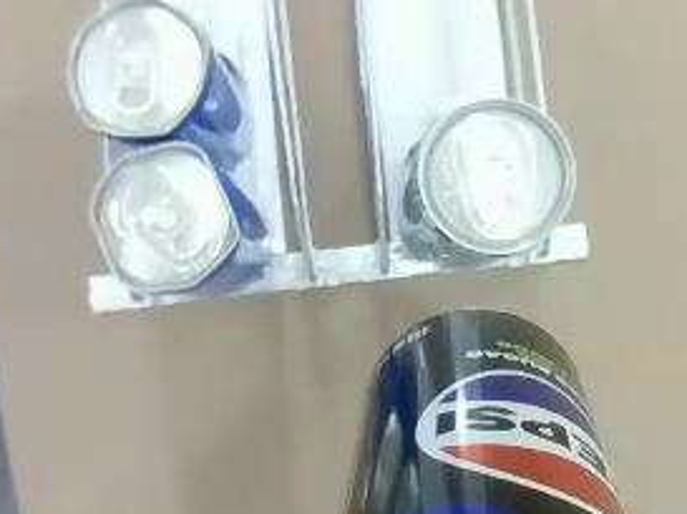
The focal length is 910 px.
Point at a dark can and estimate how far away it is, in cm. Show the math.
Position in the image: (486, 180)
Opposite edges: (488, 102), (488, 263)
Apparent span = 263 - 102 = 161 px
Physical span: about 5.5 cm
Distance = focal length * physical span / apparent span = 910 * 5.5 / 161 = 31.1 cm
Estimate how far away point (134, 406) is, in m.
0.437
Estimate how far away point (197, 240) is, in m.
0.297
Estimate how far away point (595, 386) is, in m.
0.465
